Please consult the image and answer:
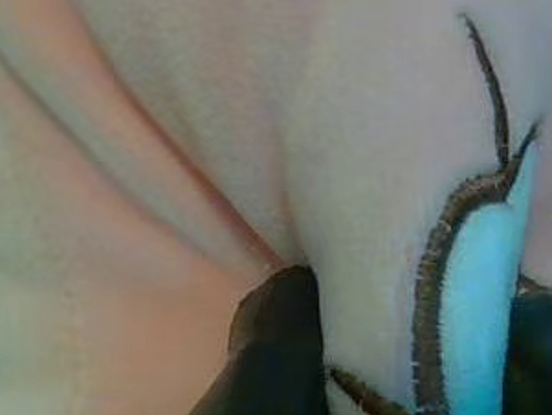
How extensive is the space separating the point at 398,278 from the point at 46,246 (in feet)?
0.209

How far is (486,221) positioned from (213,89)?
0.038 meters

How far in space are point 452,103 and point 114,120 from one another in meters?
0.048

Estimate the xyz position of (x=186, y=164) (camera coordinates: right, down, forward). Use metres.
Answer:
(-0.011, -0.005, 0.099)

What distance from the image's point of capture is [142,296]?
0.105 metres

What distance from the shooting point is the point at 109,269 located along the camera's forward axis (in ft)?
0.352

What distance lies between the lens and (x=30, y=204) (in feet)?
0.371

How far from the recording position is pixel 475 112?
2.78 inches

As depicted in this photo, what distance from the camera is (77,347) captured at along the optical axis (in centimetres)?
10.7

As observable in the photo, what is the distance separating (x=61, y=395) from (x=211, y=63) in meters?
0.052

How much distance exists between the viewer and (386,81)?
0.073 m

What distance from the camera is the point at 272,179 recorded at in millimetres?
87

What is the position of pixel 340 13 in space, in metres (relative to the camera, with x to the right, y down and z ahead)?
(0.007, -0.020, 0.077)

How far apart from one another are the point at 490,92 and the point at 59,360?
0.234ft

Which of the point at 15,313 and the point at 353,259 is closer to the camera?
the point at 353,259

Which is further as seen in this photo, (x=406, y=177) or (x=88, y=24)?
(x=88, y=24)

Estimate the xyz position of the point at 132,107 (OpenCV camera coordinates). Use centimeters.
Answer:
(-1.8, -1.3, 9.8)

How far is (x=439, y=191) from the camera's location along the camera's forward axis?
0.067 meters

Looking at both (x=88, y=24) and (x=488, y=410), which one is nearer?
(x=488, y=410)

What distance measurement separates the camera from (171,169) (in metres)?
0.100

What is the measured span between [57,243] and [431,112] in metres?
0.063
